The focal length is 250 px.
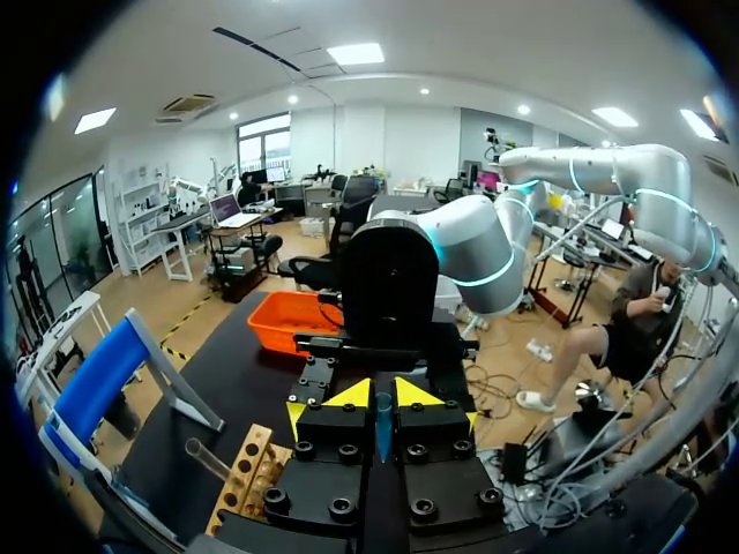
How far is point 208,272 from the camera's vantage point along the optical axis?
2.413m

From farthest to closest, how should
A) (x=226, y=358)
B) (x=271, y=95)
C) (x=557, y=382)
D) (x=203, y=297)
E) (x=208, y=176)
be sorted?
1. (x=208, y=176)
2. (x=271, y=95)
3. (x=203, y=297)
4. (x=557, y=382)
5. (x=226, y=358)

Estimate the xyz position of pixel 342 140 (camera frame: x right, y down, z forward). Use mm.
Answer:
(-807, -3061, 4324)

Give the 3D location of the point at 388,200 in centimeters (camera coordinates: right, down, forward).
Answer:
(6.9, -89.7, 236.1)

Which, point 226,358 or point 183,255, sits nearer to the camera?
point 226,358

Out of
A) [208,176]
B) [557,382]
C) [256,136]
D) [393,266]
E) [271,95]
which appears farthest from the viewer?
[256,136]

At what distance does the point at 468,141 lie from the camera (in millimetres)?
4184

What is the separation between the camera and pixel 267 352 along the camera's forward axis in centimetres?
54.7

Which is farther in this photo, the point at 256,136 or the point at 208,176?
the point at 256,136

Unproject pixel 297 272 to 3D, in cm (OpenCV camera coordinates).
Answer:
(-51.4, -9.9, 143.4)

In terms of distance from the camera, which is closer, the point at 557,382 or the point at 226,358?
the point at 226,358

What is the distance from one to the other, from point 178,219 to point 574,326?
187.64 inches

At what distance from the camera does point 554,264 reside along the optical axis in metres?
3.129

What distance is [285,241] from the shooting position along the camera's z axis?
11.380ft

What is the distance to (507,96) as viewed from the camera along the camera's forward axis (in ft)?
8.511

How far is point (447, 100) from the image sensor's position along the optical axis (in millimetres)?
3524

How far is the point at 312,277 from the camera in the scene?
4.647 ft

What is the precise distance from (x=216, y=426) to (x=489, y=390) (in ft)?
4.681

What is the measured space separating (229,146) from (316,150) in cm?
241.1

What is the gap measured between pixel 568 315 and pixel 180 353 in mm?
3316

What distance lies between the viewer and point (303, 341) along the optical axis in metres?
0.169

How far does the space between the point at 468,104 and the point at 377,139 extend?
198.1 centimetres

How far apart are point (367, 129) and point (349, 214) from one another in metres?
3.793
